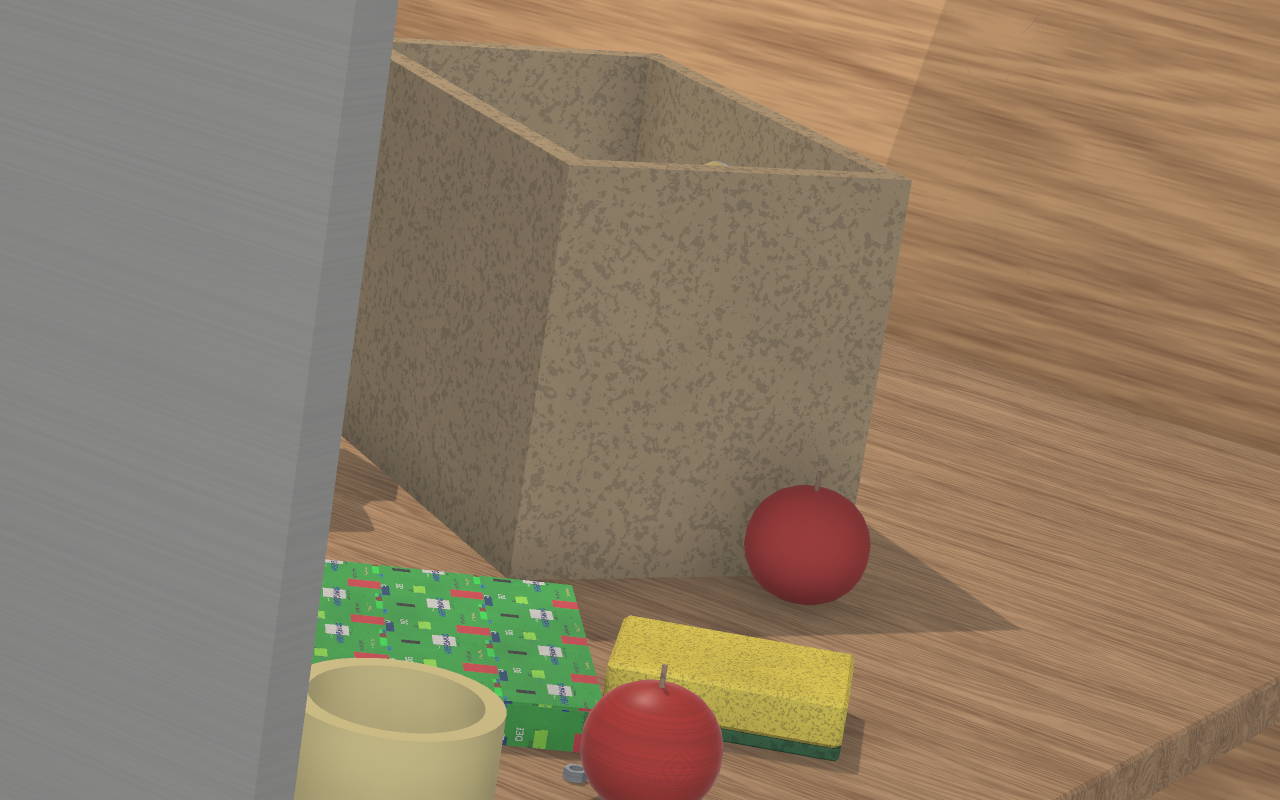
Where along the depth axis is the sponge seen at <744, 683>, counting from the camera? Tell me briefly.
Looks like 5.3 feet.
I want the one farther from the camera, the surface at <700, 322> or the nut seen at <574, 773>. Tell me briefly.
The surface at <700, 322> lies farther out.
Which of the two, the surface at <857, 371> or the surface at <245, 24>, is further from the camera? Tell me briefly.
It would be the surface at <857, 371>.
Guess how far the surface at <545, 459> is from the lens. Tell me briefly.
Maybe 5.8 feet.
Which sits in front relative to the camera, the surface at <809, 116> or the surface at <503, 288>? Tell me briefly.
Closer: the surface at <503, 288>
